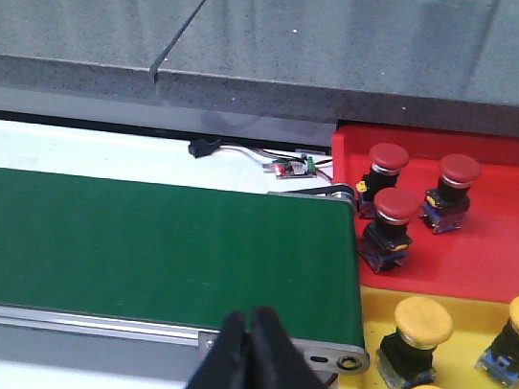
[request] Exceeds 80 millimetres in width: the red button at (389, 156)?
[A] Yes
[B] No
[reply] B
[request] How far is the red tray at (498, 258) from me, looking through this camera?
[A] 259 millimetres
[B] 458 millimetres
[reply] B
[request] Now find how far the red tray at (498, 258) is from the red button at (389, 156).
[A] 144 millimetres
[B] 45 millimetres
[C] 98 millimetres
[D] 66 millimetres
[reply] A
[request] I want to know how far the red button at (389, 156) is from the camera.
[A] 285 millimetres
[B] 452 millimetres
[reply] B
